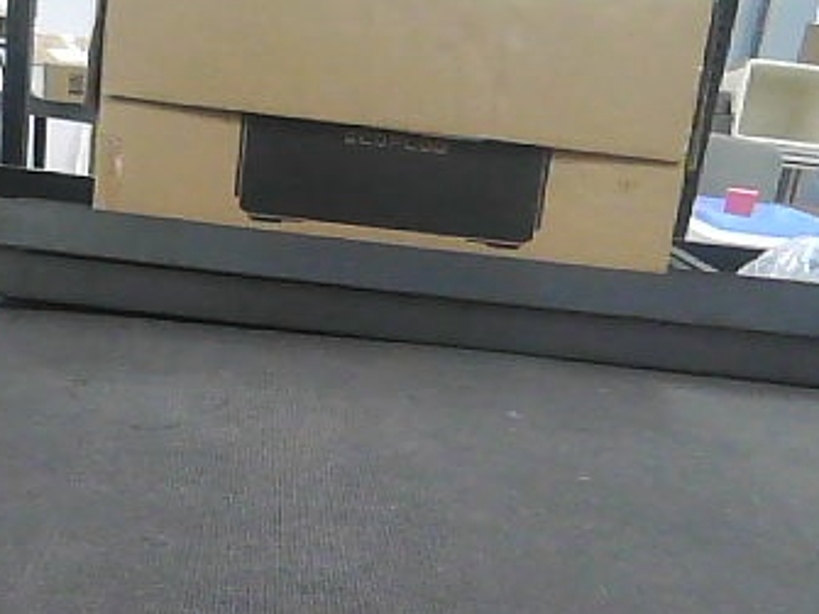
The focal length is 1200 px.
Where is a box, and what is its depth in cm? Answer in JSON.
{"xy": [299, 89], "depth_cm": 90.9}
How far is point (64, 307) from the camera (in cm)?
94.9
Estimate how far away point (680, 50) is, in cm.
90.6
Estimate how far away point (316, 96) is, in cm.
91.0
